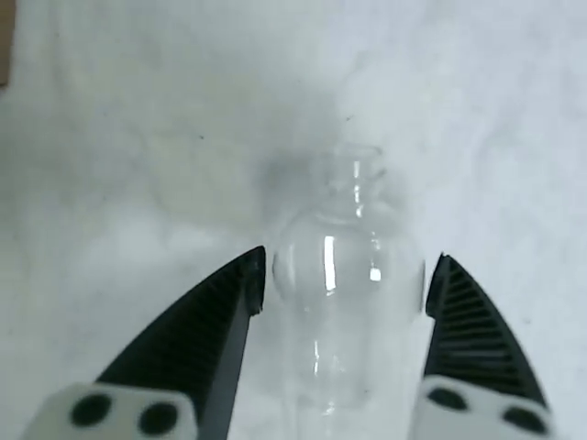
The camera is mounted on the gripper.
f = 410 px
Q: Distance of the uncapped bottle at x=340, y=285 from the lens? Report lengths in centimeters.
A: around 13.5 centimeters
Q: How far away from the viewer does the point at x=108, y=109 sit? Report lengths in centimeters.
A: around 11.9 centimeters
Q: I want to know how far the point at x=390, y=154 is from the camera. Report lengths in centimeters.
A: around 12.5 centimeters
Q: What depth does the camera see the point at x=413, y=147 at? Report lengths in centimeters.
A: around 12.4 centimeters
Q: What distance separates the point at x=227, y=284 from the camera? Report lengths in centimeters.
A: around 11.7 centimeters
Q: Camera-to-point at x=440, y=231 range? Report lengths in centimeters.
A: around 13.3 centimeters
